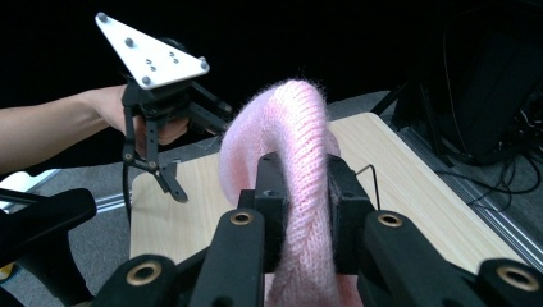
The pink hat located at (301, 159): more than 0.04m from the lens or not? Answer yes or no. Yes.
Compare the depth of the spot at pixel (526, 142) and the spot at pixel (409, 177). Which is farther? spot at pixel (526, 142)
From where this photo was taken, how far away is the spot at pixel (528, 212), in m? Roughly is fine. Leave out the unit. 1.2
Give me the depth of the spot at pixel (97, 173). I need it in m. Roughly is fine. Leave out the unit. 1.5
From this vantage point, how far off is the spot at pixel (37, 170), in m? Roughly is fine. Leave out the unit. 1.3
closest to cam between the spot at pixel (445, 31) and the spot at pixel (347, 234)? spot at pixel (347, 234)
